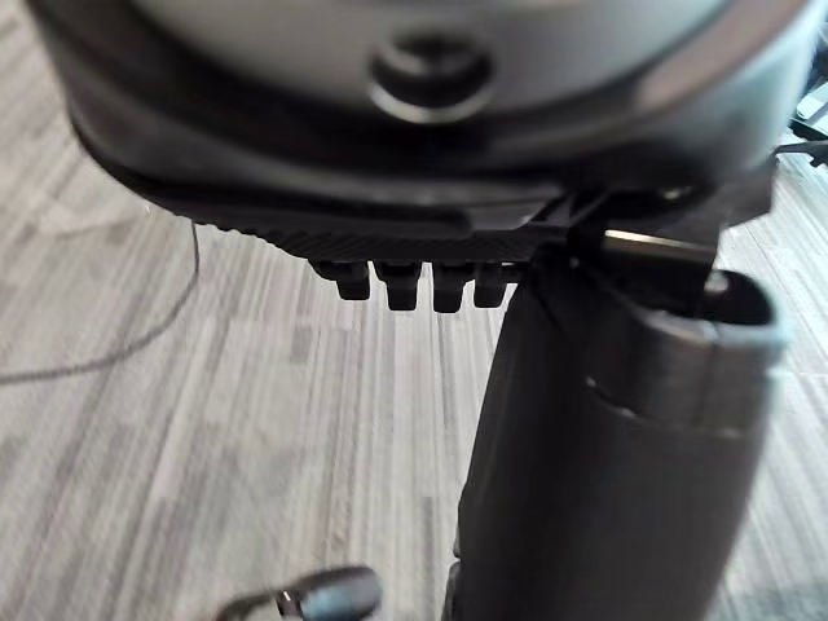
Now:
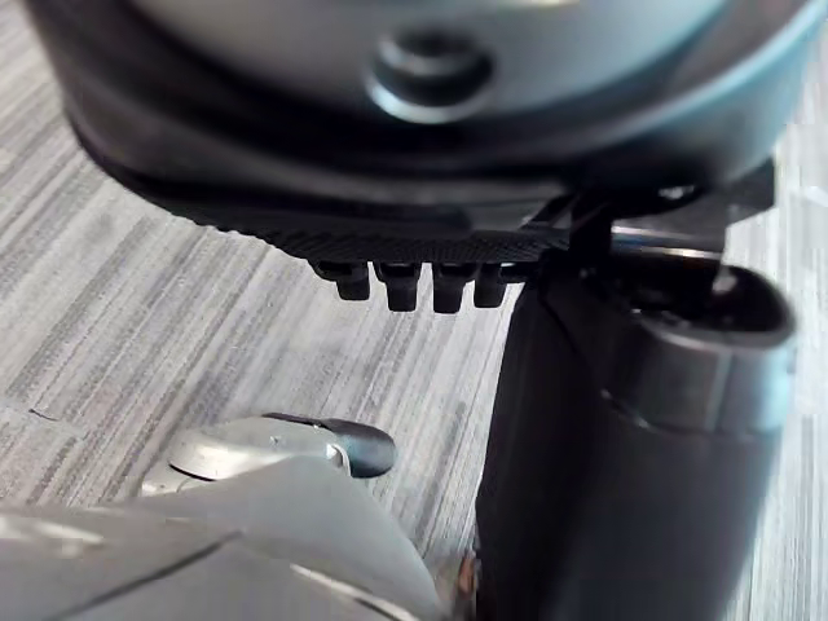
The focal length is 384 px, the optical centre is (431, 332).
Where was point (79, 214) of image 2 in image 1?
out of view
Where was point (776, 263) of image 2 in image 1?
hidden
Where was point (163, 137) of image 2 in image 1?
on the gripper
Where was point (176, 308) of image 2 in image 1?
[109, 525]
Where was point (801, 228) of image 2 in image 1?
hidden
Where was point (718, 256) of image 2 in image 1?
on the gripper
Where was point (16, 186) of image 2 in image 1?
out of view
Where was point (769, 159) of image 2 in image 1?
on the gripper
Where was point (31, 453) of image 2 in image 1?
out of view
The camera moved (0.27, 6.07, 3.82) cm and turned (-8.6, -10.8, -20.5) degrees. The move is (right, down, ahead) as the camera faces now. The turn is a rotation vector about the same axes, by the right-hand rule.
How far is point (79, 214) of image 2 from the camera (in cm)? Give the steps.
Same point in image 1: out of view, so can't triangulate
Depth ≈ 57.1 cm
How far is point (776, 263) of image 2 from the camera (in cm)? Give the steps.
Same point in image 1: hidden, so can't triangulate
Depth ≈ 82.6 cm
